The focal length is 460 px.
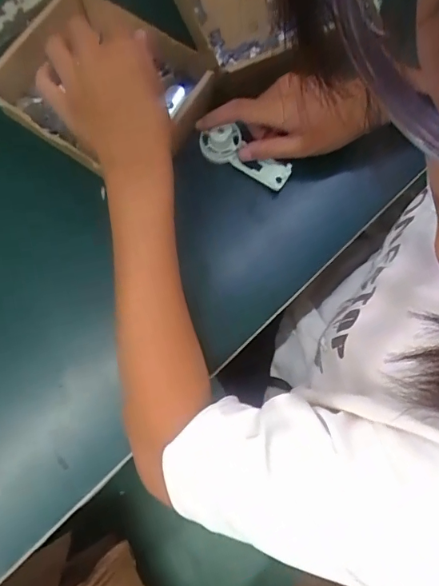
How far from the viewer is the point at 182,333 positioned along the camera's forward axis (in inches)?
15.69

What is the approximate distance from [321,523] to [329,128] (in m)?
0.328

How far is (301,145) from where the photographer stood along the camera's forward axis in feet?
1.396

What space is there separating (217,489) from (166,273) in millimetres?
169

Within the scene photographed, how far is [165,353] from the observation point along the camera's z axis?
39.7cm

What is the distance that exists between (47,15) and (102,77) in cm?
17.3

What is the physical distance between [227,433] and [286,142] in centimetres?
26.2

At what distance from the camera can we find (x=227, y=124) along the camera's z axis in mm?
424

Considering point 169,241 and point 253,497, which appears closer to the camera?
point 253,497

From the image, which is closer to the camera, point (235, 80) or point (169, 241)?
point (169, 241)

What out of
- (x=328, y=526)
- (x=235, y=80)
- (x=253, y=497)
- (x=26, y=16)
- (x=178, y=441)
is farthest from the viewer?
(x=26, y=16)

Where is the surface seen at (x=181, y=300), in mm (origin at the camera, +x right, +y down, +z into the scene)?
(-32, 6, 392)

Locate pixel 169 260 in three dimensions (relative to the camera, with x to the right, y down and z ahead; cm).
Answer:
(-4.0, -2.6, 37.5)

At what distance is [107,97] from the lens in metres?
0.332

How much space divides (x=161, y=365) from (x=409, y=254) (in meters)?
0.216

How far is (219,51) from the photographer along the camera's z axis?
475mm

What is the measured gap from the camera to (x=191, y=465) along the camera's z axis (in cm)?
30.9

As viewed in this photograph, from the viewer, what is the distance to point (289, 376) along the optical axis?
50.1 cm

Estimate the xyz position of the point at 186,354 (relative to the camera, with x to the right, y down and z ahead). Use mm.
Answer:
(-28, 53, 403)

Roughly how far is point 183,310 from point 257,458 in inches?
6.22

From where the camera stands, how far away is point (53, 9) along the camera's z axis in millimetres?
429

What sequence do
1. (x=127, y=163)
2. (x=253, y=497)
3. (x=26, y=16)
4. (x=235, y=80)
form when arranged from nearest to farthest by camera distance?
(x=253, y=497), (x=127, y=163), (x=235, y=80), (x=26, y=16)

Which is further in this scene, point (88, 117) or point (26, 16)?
point (26, 16)
